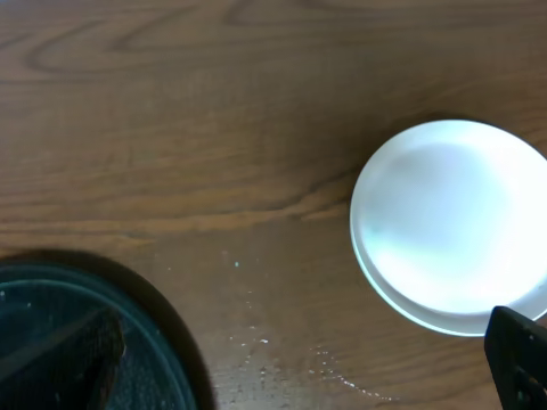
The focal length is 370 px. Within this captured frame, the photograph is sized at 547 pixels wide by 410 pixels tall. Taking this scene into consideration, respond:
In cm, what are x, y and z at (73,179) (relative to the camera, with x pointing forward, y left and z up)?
(39.7, 20.7, 2.7)

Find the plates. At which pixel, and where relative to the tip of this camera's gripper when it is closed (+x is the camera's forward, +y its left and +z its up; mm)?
[463, 222], offset (230, -167, 18)

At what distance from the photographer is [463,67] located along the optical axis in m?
0.380

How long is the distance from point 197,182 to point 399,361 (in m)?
0.248

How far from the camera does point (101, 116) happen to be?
1.368 feet

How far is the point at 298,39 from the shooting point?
0.418 m

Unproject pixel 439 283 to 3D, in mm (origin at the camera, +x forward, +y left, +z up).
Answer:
(310, -144, -68)

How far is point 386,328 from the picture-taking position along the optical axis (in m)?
0.310

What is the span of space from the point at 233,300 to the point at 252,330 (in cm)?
3.2

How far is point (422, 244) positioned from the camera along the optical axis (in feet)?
1.060

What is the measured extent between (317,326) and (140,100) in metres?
0.304

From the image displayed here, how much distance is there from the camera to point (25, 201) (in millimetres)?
396

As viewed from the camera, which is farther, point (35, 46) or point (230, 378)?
point (35, 46)

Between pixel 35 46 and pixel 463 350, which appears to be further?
pixel 35 46

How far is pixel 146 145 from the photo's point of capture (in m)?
0.399

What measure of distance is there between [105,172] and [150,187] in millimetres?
54

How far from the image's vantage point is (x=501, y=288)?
0.991 feet
